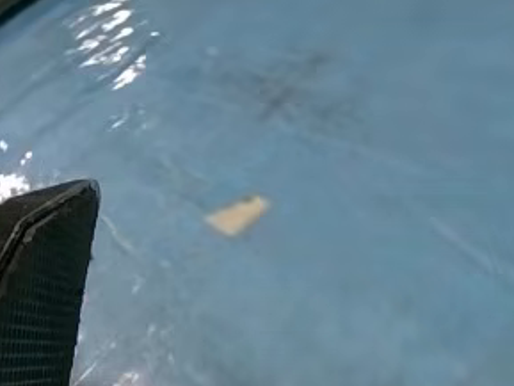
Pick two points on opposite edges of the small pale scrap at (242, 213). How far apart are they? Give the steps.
Physical size ≈ 3.0 cm
Opposite edges: (214, 228), (269, 201)
Apparent size = √((269 - 214)² + (228 - 201)²) = 61 px
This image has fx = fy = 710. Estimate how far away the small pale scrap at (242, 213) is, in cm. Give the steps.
Depth = focal length × physical size / apparent size = 710 × 3.0 / 61 = 34.9 cm
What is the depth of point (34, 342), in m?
0.078
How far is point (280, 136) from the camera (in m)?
0.379
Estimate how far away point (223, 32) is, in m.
0.513
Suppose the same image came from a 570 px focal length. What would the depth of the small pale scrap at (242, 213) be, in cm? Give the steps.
Depth = focal length × physical size / apparent size = 570 × 3.0 / 61 = 28.0 cm
